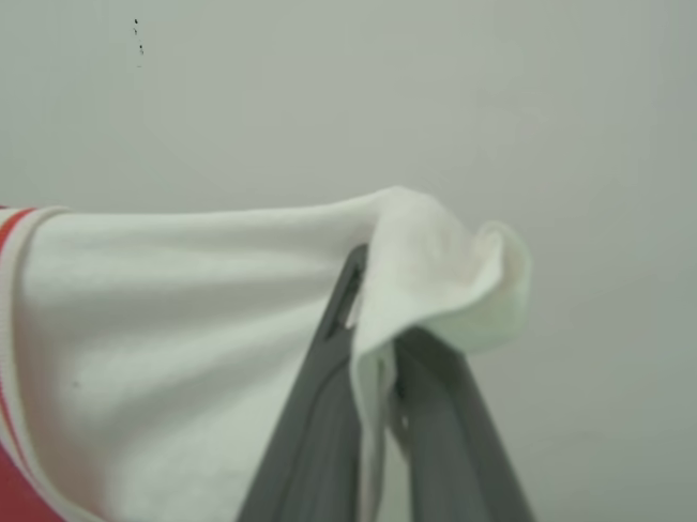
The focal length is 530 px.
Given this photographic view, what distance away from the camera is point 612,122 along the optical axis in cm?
44.7

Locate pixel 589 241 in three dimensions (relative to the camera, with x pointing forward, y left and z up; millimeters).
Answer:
(490, -232, 19)

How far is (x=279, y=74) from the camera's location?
509 millimetres

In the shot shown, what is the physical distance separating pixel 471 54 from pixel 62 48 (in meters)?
0.432

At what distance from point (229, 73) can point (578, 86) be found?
33.5cm

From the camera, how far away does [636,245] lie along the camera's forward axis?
0.479 metres

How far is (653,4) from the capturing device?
40.6 cm

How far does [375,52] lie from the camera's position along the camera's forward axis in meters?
0.479

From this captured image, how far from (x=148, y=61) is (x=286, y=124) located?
0.527 ft

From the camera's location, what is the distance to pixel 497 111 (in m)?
0.469

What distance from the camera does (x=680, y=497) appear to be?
1.827 ft

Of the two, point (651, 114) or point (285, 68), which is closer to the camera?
point (651, 114)

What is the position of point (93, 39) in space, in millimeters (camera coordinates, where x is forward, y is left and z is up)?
(548, 267, 234)

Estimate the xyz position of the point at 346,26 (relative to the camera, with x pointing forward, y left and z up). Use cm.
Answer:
(47.7, 0.2, 22.0)

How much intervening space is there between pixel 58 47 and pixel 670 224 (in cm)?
64.9

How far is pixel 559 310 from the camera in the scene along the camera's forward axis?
0.520 meters

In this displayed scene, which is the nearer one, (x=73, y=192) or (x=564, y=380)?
(x=564, y=380)

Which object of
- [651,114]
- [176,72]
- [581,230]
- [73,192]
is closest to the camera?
[651,114]

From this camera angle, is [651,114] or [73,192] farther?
[73,192]

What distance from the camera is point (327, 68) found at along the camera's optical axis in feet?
1.627

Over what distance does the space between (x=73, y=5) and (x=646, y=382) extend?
70.9 cm

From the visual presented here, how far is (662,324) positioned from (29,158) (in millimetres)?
717

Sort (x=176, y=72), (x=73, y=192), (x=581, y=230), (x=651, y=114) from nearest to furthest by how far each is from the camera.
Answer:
(x=651, y=114), (x=581, y=230), (x=176, y=72), (x=73, y=192)
